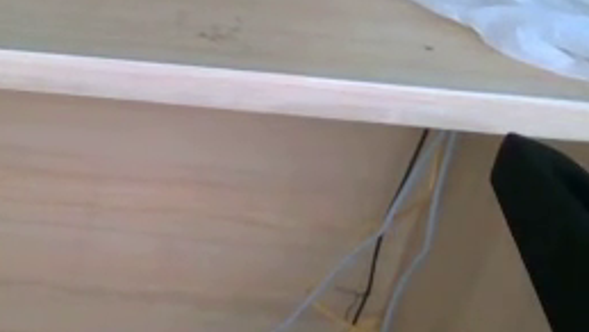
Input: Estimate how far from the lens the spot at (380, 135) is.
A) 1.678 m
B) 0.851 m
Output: B
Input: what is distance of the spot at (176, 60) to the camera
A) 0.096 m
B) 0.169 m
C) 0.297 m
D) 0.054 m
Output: C
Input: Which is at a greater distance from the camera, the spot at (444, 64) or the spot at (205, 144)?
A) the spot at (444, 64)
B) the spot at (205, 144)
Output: B
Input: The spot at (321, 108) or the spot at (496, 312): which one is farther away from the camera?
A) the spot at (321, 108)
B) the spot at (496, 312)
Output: B
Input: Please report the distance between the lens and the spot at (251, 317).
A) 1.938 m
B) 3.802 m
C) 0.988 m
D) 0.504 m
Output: C
